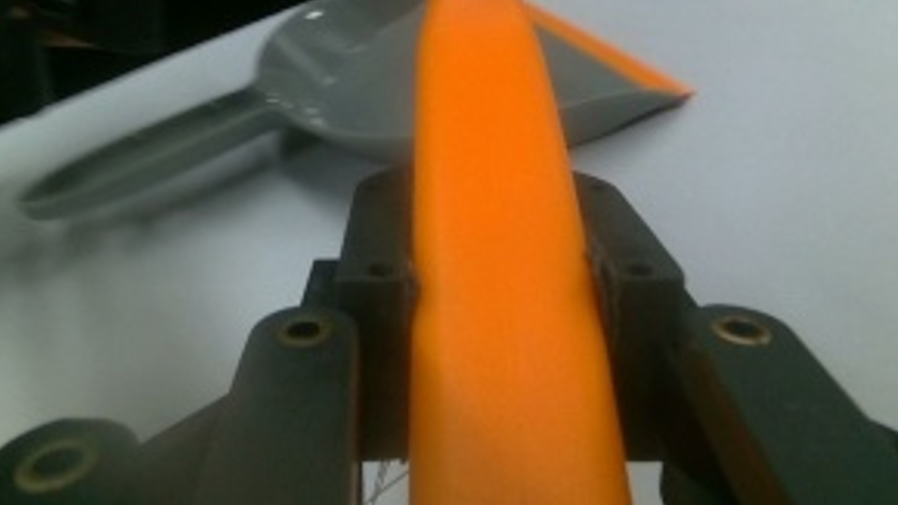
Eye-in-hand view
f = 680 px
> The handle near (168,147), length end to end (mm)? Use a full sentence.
The longest side of the handle near (168,147) is approximately 100 mm.
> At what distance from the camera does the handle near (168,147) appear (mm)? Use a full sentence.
From where the picture was taken, the handle near (168,147) is about 265 mm away.
